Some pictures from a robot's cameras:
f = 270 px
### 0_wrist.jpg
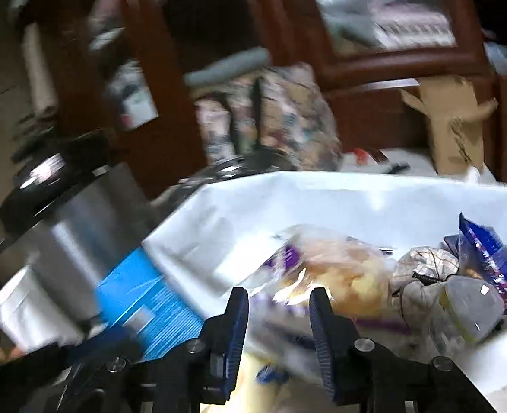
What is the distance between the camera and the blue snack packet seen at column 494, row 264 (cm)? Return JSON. {"result_cm": 10.2}
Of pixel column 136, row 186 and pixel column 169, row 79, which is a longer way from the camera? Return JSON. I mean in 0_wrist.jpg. {"result": "pixel column 169, row 79"}
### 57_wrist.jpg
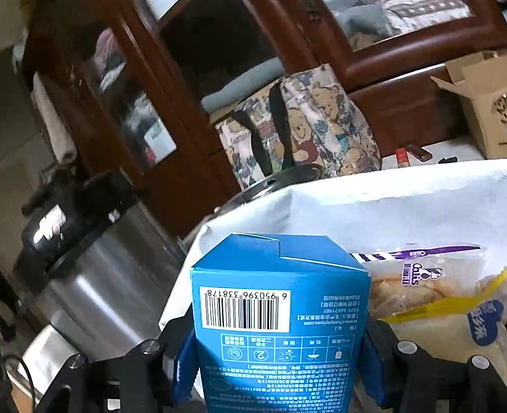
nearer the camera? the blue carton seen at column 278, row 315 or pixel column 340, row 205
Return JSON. {"result": "blue carton seen at column 278, row 315"}
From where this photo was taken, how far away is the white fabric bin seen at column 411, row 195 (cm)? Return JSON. {"result_cm": 16.4}
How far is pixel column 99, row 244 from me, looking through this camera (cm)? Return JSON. {"result_cm": 24.8}
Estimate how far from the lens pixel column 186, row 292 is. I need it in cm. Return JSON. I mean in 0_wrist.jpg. {"result_cm": 18.1}
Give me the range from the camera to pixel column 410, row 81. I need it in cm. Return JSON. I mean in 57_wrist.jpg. {"result_cm": 38.1}
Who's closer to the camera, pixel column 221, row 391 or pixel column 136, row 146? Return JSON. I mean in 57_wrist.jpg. {"result": "pixel column 221, row 391"}
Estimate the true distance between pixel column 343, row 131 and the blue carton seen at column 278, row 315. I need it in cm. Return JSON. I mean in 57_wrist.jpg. {"result_cm": 35.3}
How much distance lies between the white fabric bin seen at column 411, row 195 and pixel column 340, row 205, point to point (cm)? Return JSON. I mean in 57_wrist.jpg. {"result_cm": 6.0}
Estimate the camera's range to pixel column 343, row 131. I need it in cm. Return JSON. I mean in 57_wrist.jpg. {"result_cm": 37.3}
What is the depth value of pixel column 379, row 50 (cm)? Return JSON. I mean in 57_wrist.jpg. {"result_cm": 38.0}
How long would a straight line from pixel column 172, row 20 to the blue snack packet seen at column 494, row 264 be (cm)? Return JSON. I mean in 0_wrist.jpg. {"result_cm": 79.8}
